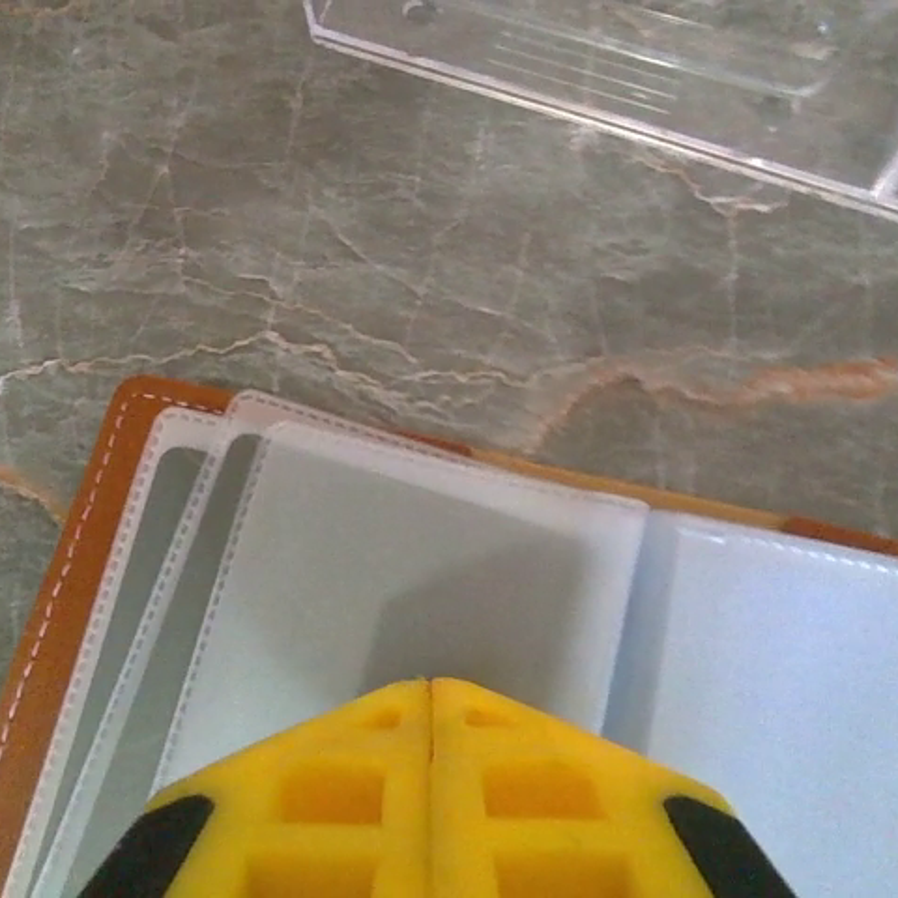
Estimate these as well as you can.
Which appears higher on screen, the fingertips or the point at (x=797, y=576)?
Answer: the point at (x=797, y=576)
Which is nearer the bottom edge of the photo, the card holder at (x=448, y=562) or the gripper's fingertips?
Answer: the gripper's fingertips
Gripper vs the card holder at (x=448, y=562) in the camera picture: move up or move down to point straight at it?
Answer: up
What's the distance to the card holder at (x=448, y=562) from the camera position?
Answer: 10.2 centimetres
